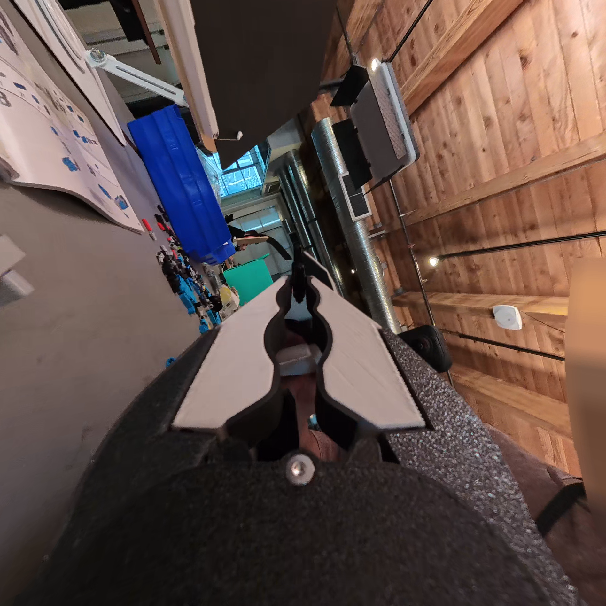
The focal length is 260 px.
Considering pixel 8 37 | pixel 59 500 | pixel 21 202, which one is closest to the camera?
pixel 59 500

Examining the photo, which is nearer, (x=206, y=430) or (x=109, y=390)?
(x=206, y=430)

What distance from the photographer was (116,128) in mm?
384

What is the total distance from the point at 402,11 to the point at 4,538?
431.6 cm

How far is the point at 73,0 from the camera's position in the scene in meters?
1.46

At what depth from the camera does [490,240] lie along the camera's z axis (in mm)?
2847

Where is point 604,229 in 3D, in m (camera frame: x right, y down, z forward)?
(2.298, -0.555, 1.969)

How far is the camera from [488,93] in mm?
2336

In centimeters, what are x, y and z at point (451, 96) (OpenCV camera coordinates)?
(151.9, -212.1, 264.6)

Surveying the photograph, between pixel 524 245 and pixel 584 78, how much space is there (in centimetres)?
122.8

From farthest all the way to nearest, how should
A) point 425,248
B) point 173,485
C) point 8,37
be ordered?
point 425,248 > point 8,37 > point 173,485

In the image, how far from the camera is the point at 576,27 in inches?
68.03

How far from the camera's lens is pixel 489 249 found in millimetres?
2849

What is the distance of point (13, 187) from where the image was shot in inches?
5.11

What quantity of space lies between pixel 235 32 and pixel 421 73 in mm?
3066

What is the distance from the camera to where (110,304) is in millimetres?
174

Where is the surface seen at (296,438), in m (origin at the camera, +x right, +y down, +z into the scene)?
(-0.005, 0.094, 0.179)

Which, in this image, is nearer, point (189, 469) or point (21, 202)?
point (189, 469)

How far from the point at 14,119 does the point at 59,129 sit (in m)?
0.05

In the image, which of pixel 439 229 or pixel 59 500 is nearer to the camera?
pixel 59 500

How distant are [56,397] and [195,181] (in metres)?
0.51

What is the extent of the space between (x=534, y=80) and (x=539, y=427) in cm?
346.4

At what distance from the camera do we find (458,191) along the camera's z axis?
2.98m
